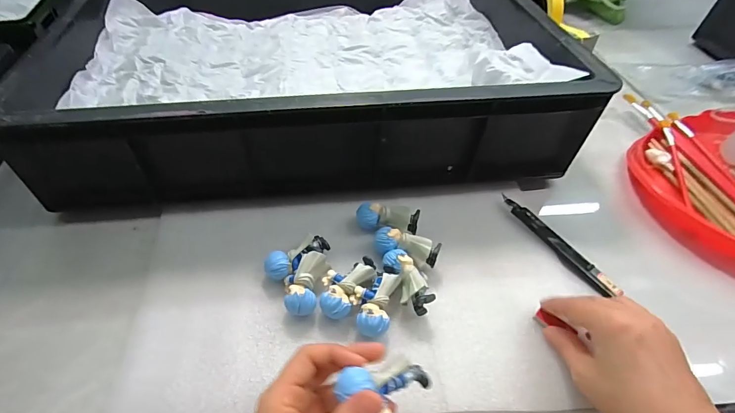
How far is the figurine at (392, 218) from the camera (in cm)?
39.0
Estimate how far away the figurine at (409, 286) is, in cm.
34.6
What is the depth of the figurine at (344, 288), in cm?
34.7
